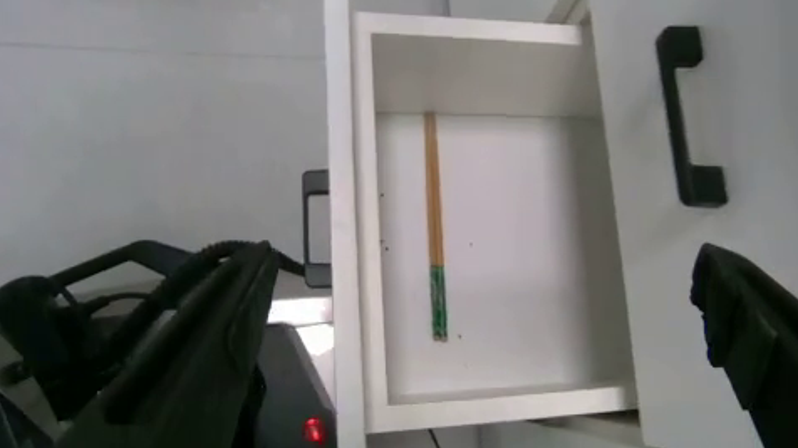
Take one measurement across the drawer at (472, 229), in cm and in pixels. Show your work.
True size ≈ 31.6 cm
Edge pixels: (458, 18), (486, 422)
Size in the image = √((486 - 458)² + (422 - 18)²) = 405 px
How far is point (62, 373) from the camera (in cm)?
54.1
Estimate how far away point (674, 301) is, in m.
0.318
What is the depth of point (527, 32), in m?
0.446
